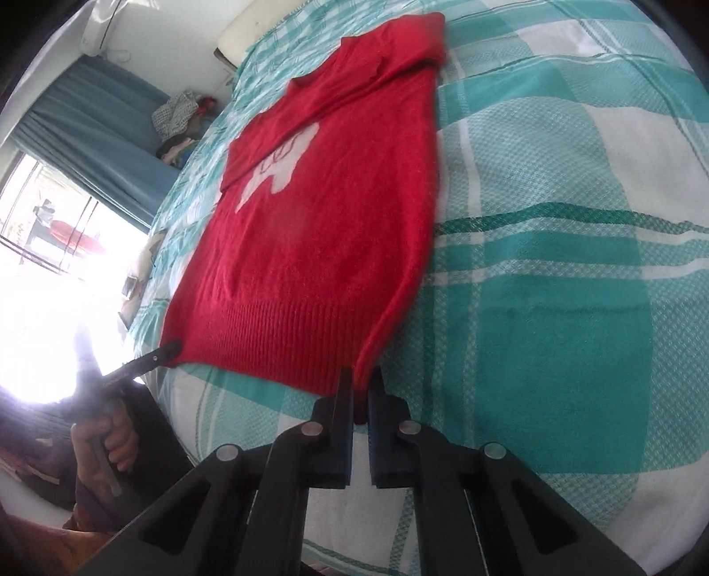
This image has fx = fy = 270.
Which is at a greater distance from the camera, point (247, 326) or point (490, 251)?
Point (247, 326)

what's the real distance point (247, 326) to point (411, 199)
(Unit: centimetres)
12.6 centimetres

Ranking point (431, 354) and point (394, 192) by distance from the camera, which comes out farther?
Point (394, 192)

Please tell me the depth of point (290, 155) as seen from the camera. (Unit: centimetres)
23.1 centimetres

